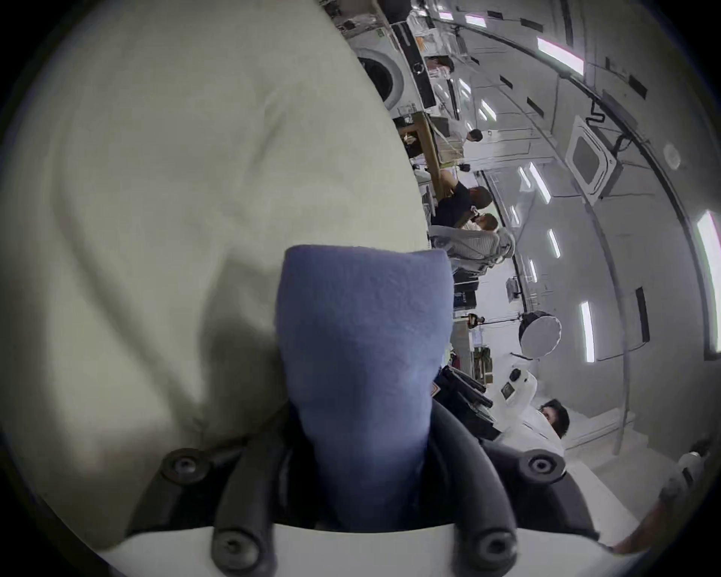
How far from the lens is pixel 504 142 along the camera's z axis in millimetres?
4412

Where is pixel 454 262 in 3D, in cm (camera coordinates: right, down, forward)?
(75.4, -21.3, 160.5)

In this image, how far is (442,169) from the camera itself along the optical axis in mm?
1418

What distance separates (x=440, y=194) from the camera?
1.624m

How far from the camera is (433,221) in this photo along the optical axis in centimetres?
153.9

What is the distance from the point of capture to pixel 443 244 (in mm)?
1439

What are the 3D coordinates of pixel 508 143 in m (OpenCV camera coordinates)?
(4.411, -4.365, 4.391)

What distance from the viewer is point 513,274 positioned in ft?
14.342

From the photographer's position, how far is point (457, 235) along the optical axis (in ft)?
4.397

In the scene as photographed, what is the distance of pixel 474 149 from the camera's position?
4.907m

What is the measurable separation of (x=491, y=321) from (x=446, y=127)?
4114mm

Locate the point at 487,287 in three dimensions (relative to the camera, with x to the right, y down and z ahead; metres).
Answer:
(2.851, -0.049, 4.286)

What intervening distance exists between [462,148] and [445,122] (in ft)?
0.999

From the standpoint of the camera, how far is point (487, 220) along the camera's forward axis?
187.1cm
